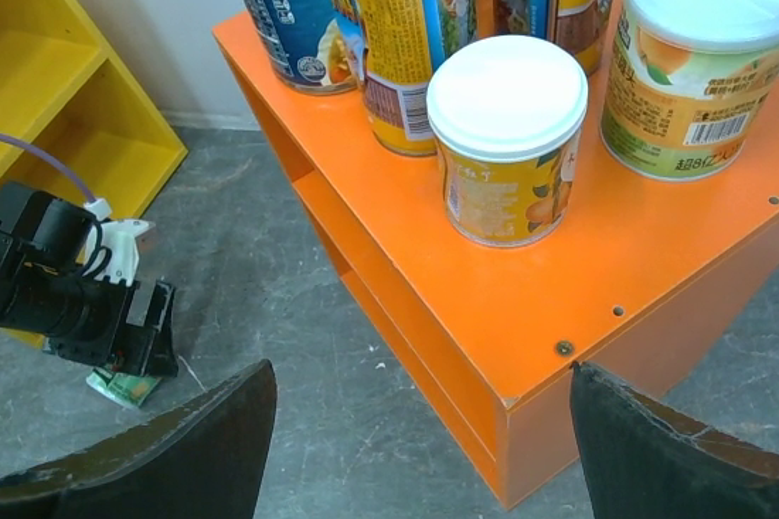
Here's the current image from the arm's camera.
Q: Should a centred tool travel away from or towards the left side of the frame to grab the short yellow-labelled can at (507, 101)?
A) towards
B) away from
A: B) away from
Q: Compared with panning left, does panning the camera right carry more or less chance of the short yellow-labelled can at (507, 101) blocking the middle of the view?
A) more
B) less
A: A) more
